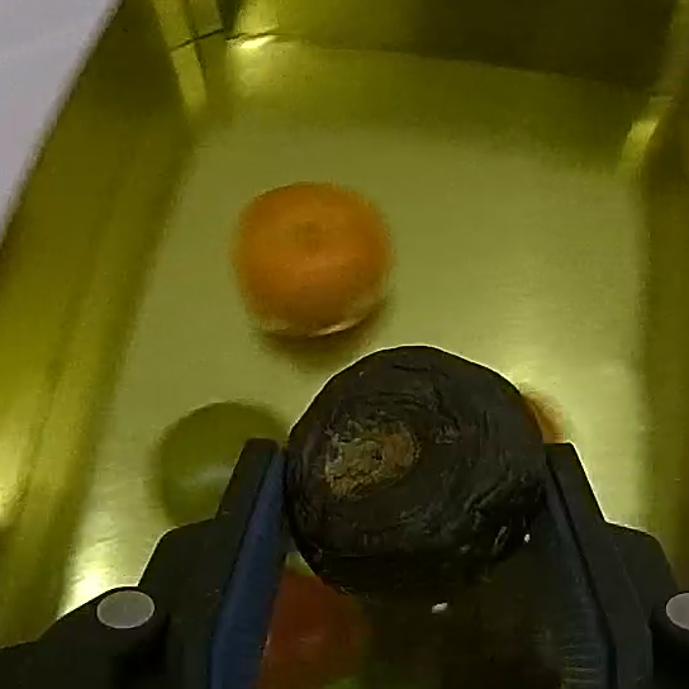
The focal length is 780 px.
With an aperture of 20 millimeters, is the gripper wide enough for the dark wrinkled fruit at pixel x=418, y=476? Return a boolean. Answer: False
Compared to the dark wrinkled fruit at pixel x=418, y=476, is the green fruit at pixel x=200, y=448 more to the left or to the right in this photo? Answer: Left
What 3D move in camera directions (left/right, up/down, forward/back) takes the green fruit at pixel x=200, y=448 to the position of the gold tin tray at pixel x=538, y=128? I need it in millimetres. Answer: Right 86 millimeters, then up 82 millimeters, then forward 78 millimeters
